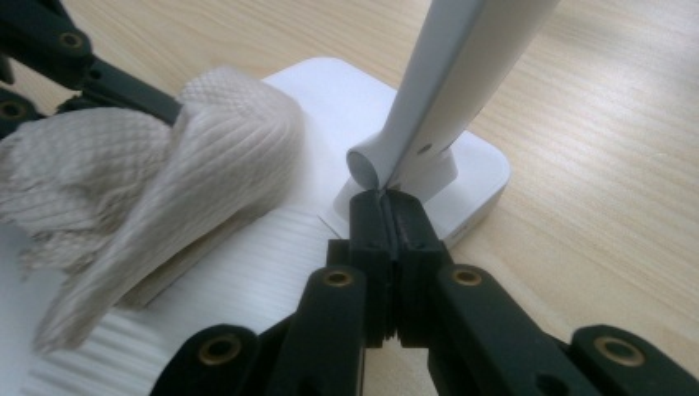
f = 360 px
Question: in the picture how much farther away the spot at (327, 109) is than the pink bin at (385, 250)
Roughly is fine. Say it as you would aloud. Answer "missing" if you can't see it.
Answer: missing

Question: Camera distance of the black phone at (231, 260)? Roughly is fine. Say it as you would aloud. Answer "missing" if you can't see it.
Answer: missing

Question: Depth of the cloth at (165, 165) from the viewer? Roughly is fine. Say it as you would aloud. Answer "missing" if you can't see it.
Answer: nine centimetres

